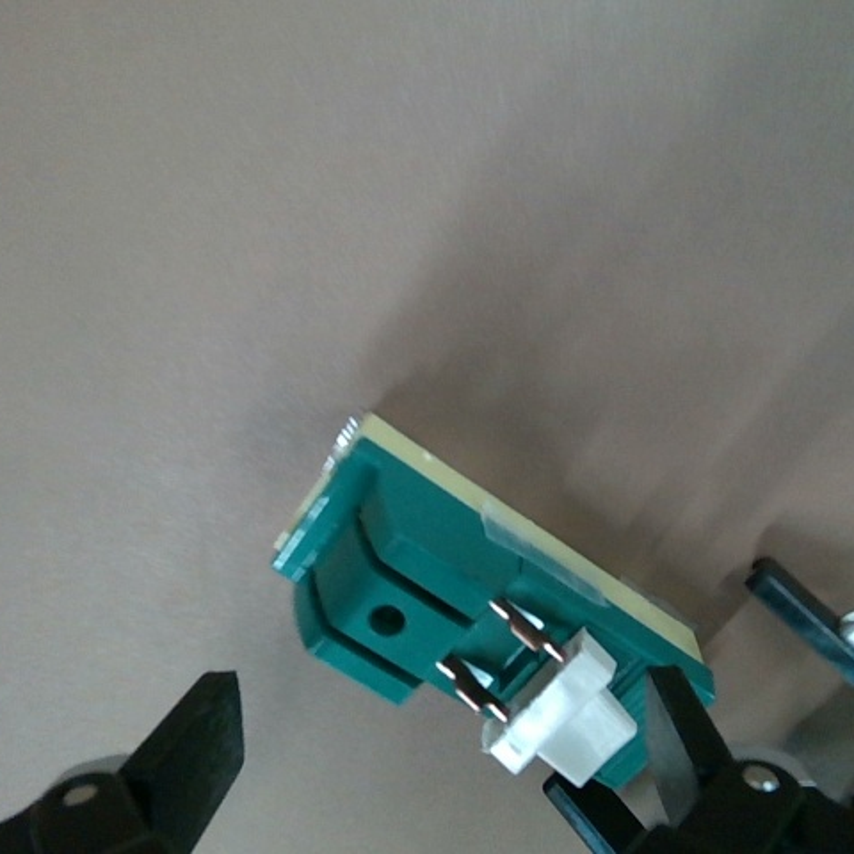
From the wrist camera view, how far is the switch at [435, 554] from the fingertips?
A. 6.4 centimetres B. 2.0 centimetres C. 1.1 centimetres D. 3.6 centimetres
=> D. 3.6 centimetres
